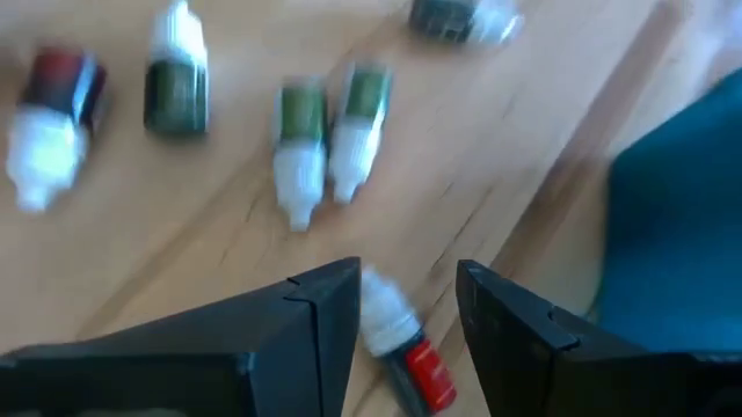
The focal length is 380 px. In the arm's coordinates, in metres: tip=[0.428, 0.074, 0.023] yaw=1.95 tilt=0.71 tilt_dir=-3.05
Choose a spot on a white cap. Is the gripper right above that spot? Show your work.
White cap: at (386, 315)
Where the gripper would land: (392, 282)
Gap right in the picture ≈ -0.004 m
Gap up in the picture ≈ -0.012 m
Picture right, in the arm's axes = (cos(yaw), sin(yaw)) = (cos(1.95), sin(1.95)) = (-0.370, 0.929)
Picture up, in the arm's axes = (-sin(yaw), cos(yaw)) = (-0.929, -0.370)
Move = gap right × picture right + gap up × picture up = -0.004 × (-0.370, 0.929) + (-0.012) × (-0.929, -0.370) = (0.013, 0.001) m
Target = tip + move = (0.428, 0.074) + (0.013, 0.001) = (0.441, 0.075) m
Length of the move = √(0.013² + 0.001²) = 0.013 m
Lined up (within 0.02 m)? 0.013 < 0.02, so yes
